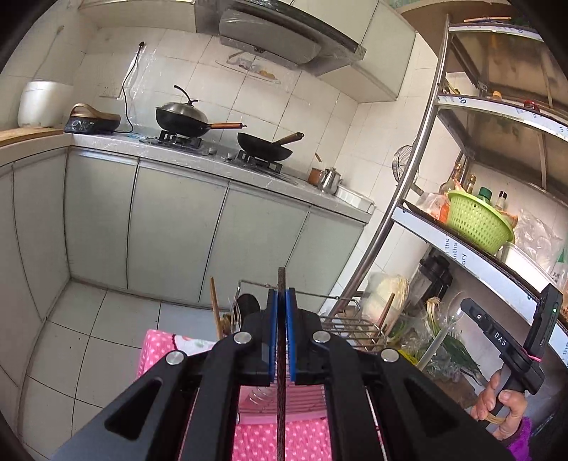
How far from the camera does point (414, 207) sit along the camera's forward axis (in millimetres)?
504

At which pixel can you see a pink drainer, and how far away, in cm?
(263, 404), 28.8 cm

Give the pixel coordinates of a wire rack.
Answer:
[351, 328]

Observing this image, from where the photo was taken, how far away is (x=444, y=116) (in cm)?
47.7

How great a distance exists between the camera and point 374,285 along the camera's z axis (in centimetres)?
62.4

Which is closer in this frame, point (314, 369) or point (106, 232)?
point (314, 369)

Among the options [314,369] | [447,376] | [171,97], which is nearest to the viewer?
[314,369]

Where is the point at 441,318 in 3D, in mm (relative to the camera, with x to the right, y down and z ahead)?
(517, 253, 543)

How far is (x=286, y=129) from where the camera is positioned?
4.418 feet

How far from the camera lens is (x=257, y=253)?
1.05m

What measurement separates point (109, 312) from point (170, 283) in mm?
378

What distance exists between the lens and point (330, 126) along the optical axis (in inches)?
55.90

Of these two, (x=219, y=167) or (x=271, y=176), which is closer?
(x=219, y=167)

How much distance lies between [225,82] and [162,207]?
91.2 cm

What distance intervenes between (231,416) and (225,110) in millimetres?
1463

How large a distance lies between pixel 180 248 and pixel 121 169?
1.452 ft

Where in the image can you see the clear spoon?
[453, 312]

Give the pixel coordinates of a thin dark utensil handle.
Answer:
(280,408)

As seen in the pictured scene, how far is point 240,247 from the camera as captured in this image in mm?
1005

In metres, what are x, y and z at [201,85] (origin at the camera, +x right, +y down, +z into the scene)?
(-0.507, -0.962, 1.039)

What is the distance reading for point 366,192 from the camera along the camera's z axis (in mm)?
1226
